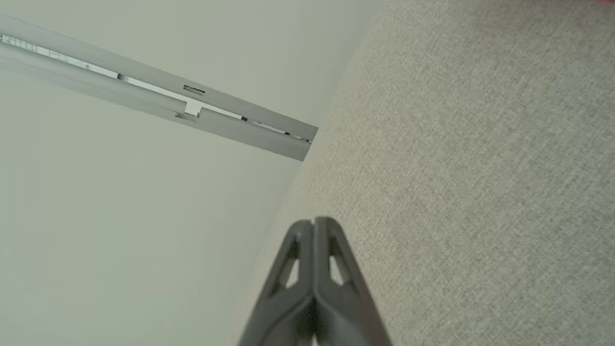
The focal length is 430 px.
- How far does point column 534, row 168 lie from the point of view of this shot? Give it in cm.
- About 17.5cm.
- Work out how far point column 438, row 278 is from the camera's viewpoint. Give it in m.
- About 0.204m.
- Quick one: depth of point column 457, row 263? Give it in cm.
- About 19.6cm.
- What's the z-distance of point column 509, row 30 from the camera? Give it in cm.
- About 21.3cm.
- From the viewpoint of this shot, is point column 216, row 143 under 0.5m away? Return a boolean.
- False
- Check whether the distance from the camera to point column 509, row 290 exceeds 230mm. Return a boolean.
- False
